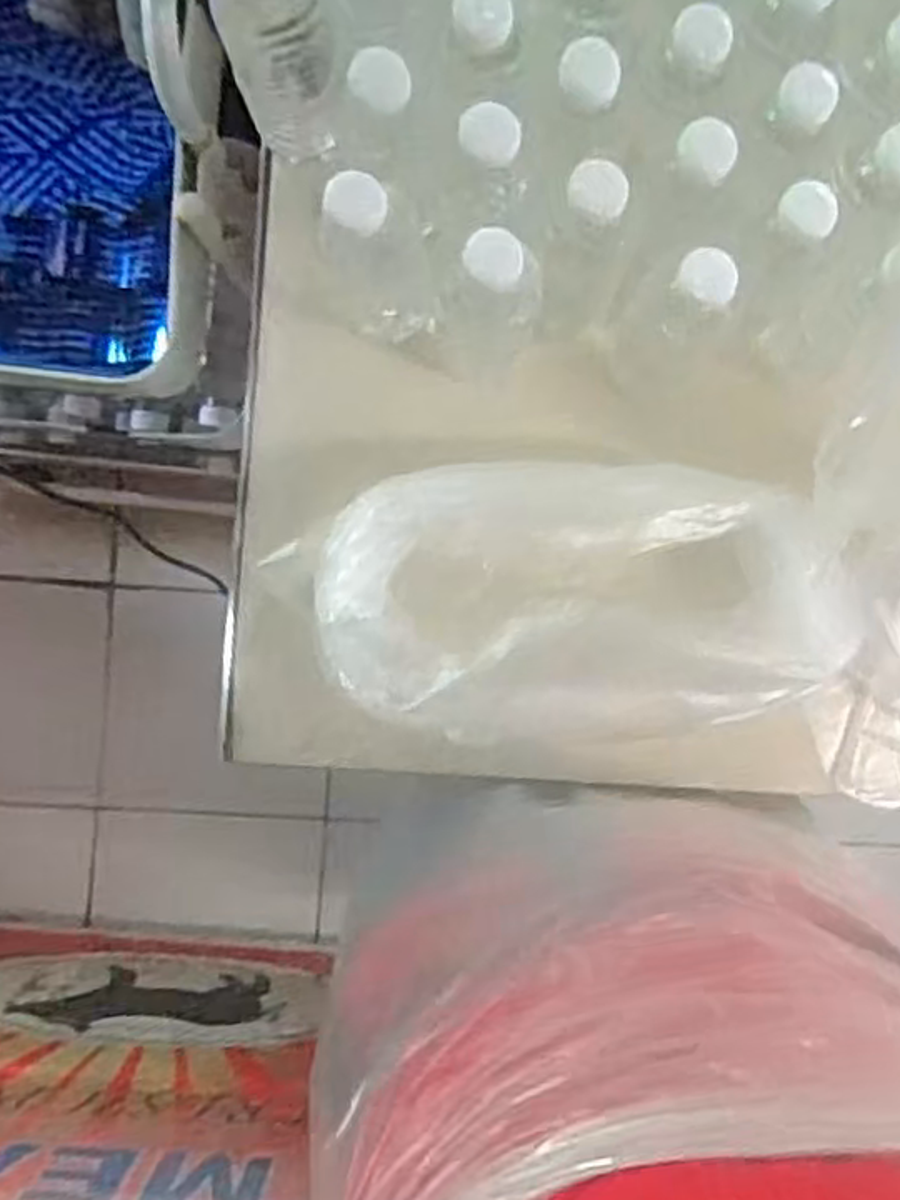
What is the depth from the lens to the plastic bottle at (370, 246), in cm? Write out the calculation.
Edge pixels: (360, 169), (390, 344)
Real span across the view ≈ 9.5 cm
Span in the image = sqrt((390 - 360)^2 + (344 - 169)^2) = 178 px
Focal length ≈ 1010 px
Distance from the camera = focal length * real span / span in the image = 1010 * 9.5 / 178 = 53.9 cm
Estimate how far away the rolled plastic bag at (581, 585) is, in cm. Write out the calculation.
Edge pixels: (313, 596), (849, 596)
Real span across the view ≈ 31.7 cm
Span in the image = 849 - 313 = 536 px
Distance from the camera = focal length * real span / span in the image = 1010 * 31.7 / 536 = 59.7 cm
